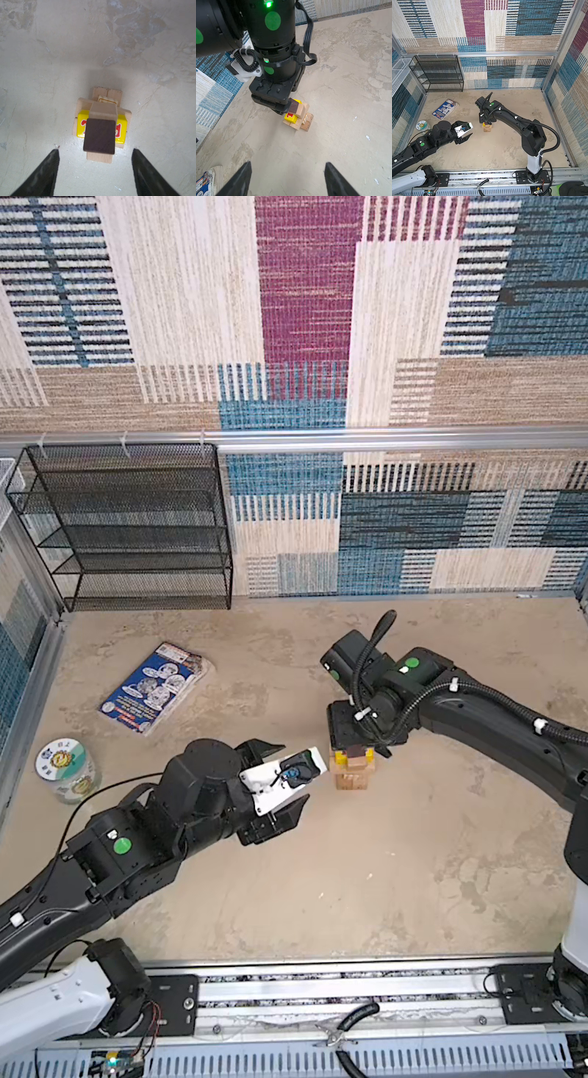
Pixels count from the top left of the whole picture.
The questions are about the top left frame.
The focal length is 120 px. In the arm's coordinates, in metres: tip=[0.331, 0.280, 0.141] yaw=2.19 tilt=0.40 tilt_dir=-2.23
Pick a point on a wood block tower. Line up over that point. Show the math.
Wood block tower: pixel (103, 110)
Going straight down, the gripper lands at: (95, 150)
Gap right in the image ≈ 0.006 m
Gap up in the image ≈ 0.029 m
Image right, in the arm's axes = (cos(yaw), sin(yaw)) = (cos(2.19), sin(2.19)) = (-0.580, 0.814)
Image up, in the arm's axes = (-sin(yaw), cos(yaw)) = (-0.814, -0.580)
Move = gap right * image right + gap up * image up = 0.006 * (-0.580, 0.814) + 0.029 * (-0.814, -0.580) = (-0.027, -0.012) m
New position = tip + move = (0.331, 0.280) + (-0.027, -0.012) = (0.304, 0.268) m
Length of the move = sqrt((-0.027)^2 + (-0.012)^2) = 0.030 m
Already lined up (within 0.02 m)? 0.030 >= 0.02, so no
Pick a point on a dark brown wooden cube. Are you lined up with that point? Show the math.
Dark brown wooden cube: pixel (99, 136)
Going straight down, the gripper lands at: (95, 150)
Gap right in the image ≈ 0.003 m
Gap up in the image ≈ 0.009 m
Image right, in the arm's axes = (cos(yaw), sin(yaw)) = (cos(2.19), sin(2.19)) = (-0.580, 0.814)
Image up, in the arm's axes = (-sin(yaw), cos(yaw)) = (-0.814, -0.580)
Move = gap right * image right + gap up * image up = 0.003 * (-0.580, 0.814) + 0.009 * (-0.814, -0.580) = (-0.009, -0.003) m
New position = tip + move = (0.331, 0.280) + (-0.009, -0.003) = (0.322, 0.277) m
Length of the move = sqrt((-0.009)^2 + (-0.003)^2) = 0.009 m
Lined up (within 0.02 m)? 0.009 < 0.02, so yes
